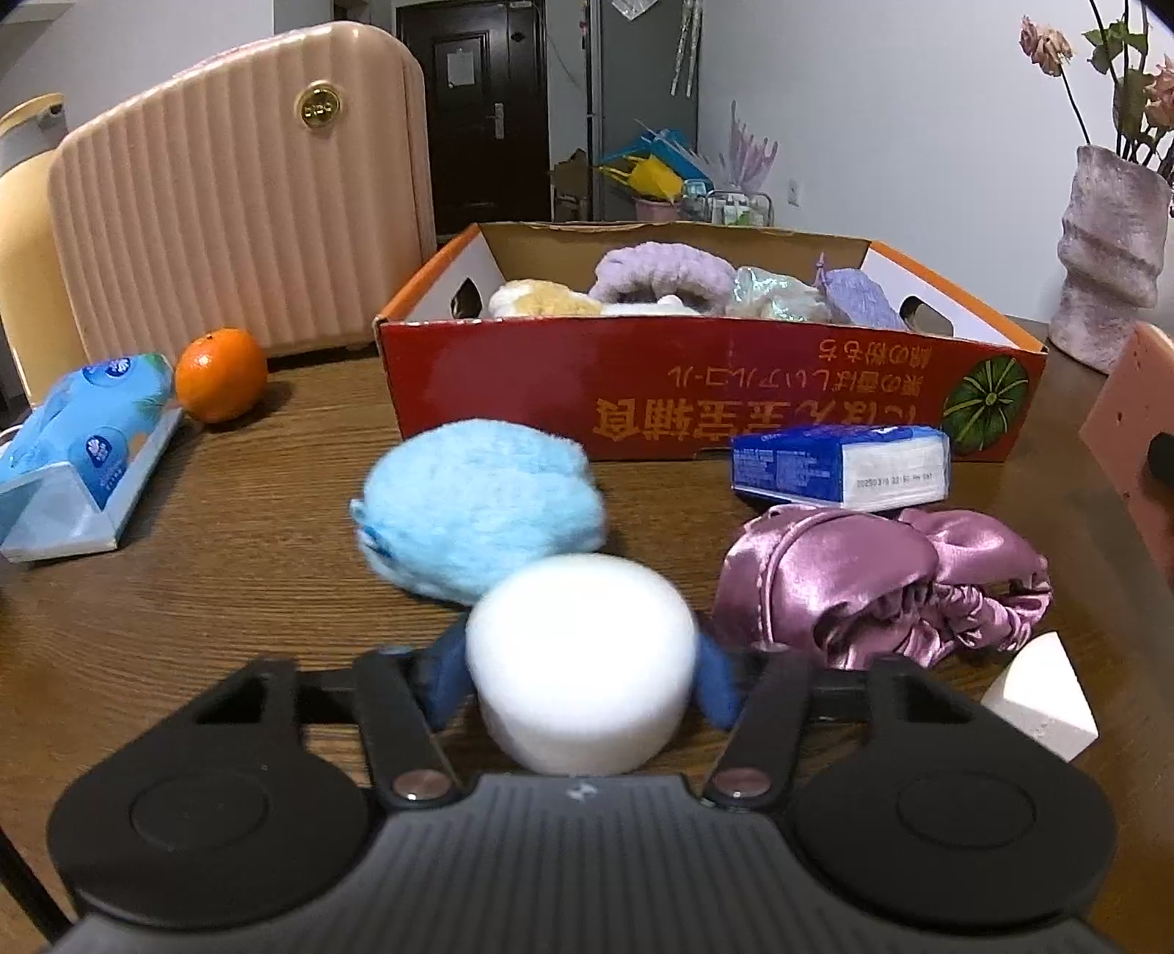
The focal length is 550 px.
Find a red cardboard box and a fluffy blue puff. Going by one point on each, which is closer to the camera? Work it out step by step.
Red cardboard box: at (661, 397), depth ≈ 22.0 cm
Fluffy blue puff: at (478, 507), depth ≈ 16.4 cm
Depths: 16.4 < 22.0
Answer: fluffy blue puff
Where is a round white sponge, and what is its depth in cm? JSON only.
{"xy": [582, 661], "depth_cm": 11.5}
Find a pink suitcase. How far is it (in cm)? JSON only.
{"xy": [243, 206], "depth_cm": 26.3}
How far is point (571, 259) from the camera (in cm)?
39.1
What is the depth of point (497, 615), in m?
0.127
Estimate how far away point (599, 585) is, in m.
0.132
